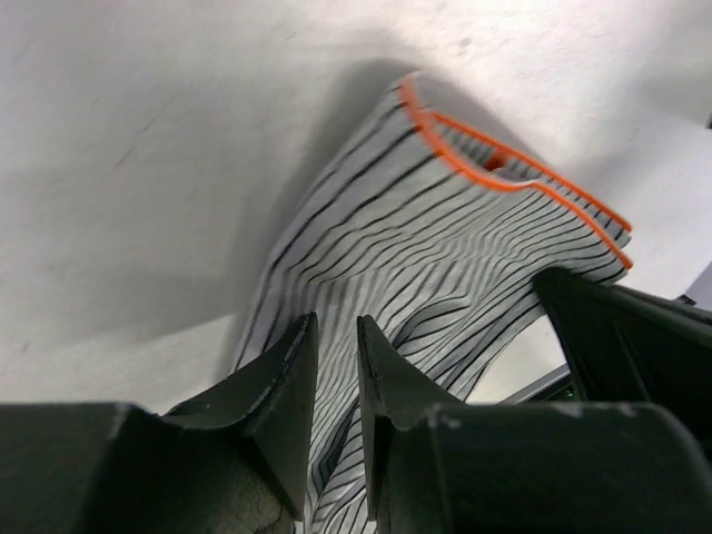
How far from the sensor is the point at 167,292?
5.10 inches

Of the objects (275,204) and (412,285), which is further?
(412,285)

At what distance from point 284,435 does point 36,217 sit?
0.245 feet

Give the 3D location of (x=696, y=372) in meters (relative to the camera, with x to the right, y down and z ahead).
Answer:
(0.126, 0.037, 0.159)

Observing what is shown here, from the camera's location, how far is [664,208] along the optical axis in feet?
1.097

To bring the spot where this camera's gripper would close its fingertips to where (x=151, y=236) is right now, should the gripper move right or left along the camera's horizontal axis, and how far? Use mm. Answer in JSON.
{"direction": "left", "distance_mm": 49}

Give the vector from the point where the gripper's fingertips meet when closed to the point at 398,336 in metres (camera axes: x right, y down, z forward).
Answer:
(0.025, 0.012, 0.046)

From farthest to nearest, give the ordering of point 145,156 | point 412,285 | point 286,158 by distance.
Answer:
1. point 412,285
2. point 286,158
3. point 145,156

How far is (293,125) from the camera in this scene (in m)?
0.119

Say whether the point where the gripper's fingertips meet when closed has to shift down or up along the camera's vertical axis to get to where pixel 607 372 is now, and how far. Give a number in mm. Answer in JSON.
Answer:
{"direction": "down", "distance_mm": 25}

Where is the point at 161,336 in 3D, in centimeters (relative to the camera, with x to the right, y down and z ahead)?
(-6.1, 2.1, 13.9)

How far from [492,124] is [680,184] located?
246mm

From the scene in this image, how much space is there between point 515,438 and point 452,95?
13.3 cm

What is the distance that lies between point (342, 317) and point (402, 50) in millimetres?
94

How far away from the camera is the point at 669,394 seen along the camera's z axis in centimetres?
16.7

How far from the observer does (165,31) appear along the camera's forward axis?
0.089 m

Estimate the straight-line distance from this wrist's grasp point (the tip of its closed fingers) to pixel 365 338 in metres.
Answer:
0.033

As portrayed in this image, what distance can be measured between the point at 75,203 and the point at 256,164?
0.147ft

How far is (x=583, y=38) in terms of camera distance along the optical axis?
0.530 feet

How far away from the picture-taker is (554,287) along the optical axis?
196mm

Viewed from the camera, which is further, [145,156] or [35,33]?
[145,156]

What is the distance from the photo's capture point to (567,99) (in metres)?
0.180

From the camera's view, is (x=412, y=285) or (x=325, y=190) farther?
(x=412, y=285)

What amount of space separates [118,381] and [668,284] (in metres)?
0.581

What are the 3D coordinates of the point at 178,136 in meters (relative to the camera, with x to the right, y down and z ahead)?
(-0.042, -0.032, 0.104)

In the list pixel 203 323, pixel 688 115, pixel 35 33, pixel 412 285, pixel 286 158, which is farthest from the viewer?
pixel 688 115

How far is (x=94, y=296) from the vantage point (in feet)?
0.385
